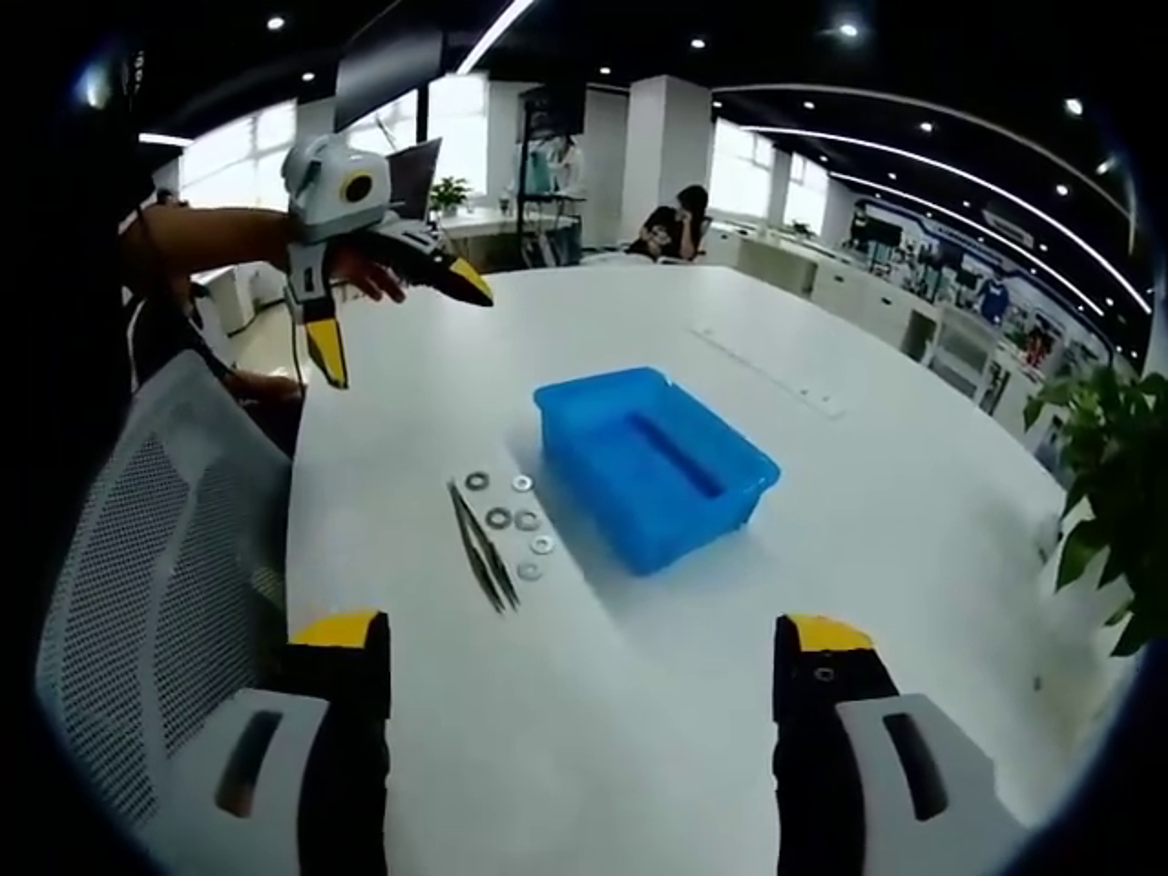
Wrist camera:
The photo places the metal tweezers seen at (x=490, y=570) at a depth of 23.4 centimetres.
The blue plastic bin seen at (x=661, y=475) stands 5.3 centimetres high.
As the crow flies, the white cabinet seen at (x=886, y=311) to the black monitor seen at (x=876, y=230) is 236.4 centimetres.
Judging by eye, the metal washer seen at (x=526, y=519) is 27.1 centimetres from the camera.
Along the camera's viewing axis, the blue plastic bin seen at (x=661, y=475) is 31.3 centimetres out.
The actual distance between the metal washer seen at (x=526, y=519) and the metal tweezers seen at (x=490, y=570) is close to 5.0 centimetres.
